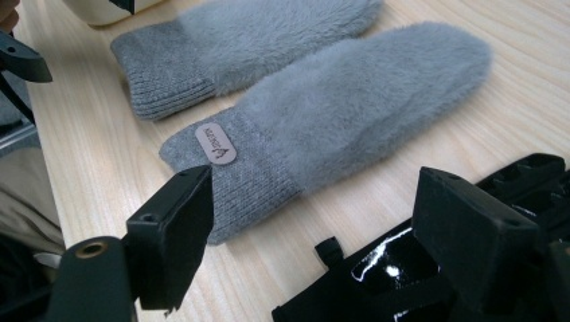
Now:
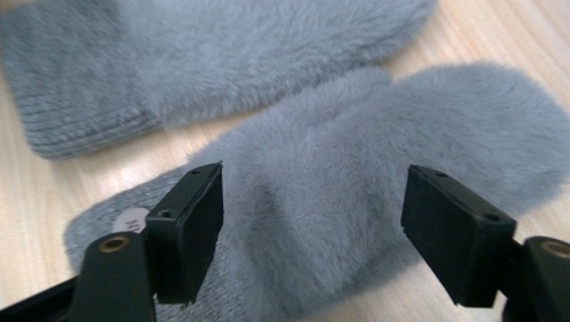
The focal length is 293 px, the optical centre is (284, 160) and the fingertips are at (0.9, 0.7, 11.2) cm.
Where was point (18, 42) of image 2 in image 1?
[128, 47]
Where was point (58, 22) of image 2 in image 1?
[149, 37]
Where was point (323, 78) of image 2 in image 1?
[318, 48]
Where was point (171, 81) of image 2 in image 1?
[221, 59]
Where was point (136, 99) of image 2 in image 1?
[199, 73]
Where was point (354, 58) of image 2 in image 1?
[337, 33]
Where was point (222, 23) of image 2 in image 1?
[250, 23]
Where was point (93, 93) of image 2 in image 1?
[172, 71]
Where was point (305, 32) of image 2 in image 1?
[303, 22]
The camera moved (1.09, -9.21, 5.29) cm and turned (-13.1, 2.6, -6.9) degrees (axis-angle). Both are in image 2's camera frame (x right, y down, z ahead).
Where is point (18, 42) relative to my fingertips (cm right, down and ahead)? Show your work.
In image 1: (128, 47)
Lens distortion: small
Without the rotation = (128, 47) rotated by (13.1, -2.6, 6.9) degrees = (109, -67)
Disparity in y = -67 - 42 = -109 px
Pixels from centre = -67 - 160 = -227 px
Depth = (focal length * move down - pixels from centre * move ahead) / disparity = (293 * (-9.21) - (-227) * 5.29) / (-109) = (-2698.53 - (-1200.83)) / (-109) = -1497.7 / (-109) = 13.7 cm
Right of the camera = (x - centre x) * depth / focal length = (18 - 284) * 13.7 / 293 = -12.4 cm
Down from the camera = (y - centre y) * depth / focal length = (42 - 160) * 13.7 / 293 = -5.5 cm
From the fingertips = (right, down, depth) - fingertips = (-12.4, -5.5, 13.7) - (0.9, 0.7, 11.2) = (-13.3, -6.2, 2.5) cm
Between the fingers? no
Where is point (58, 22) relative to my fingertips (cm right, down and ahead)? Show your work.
In image 1: (149, 37)
Lens distortion: small
Without the rotation = (149, 37) rotated by (13.1, -2.6, 6.9) degrees = (134, -76)
Disparity in y = -76 - 22 = -98 px
Pixels from centre = -76 - 160 = -236 px
Depth = (focal length * move down - pixels from centre * move ahead) / disparity = (293 * (-9.21) - (-236) * 5.29) / (-98) = (-2698.53 - (-1248.44)) / (-98) = -1450.09 / (-98) = 14.8 cm
Right of the camera: about -11.5 cm
Down from the camera: about -7.1 cm
From the fingertips = (right, down, depth) - fingertips = (-11.5, -7.1, 14.8) - (0.9, 0.7, 11.2) = (-12.4, -7.8, 3.6) cm
Between the fingers? no
